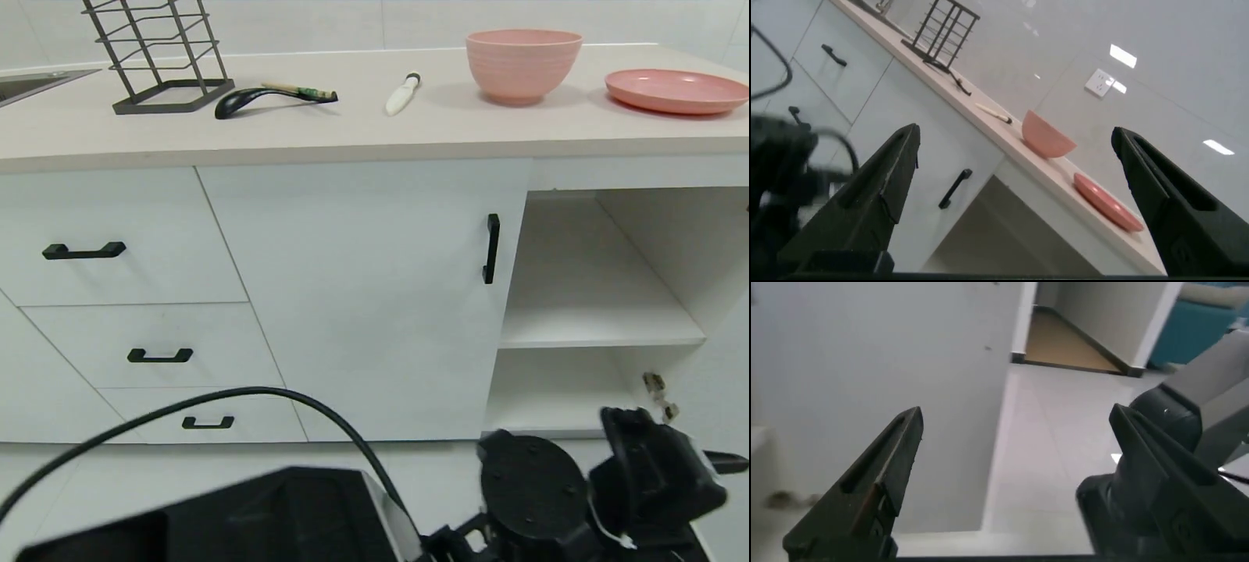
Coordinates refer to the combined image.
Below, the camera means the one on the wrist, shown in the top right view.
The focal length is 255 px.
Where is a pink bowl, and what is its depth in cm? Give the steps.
Location: (1046, 136)
Edge pixels: (1022, 123), (1064, 155)
Span in pixels = √((1064 − 1022)² + (155 − 123)²) = 53 px
Real span ≈ 12.3 cm
Depth = focal length × real span / span in pixels = 255 × 12.3 / 53 = 59.2 cm
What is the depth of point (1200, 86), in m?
0.84
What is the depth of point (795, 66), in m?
0.80
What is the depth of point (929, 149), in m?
0.56
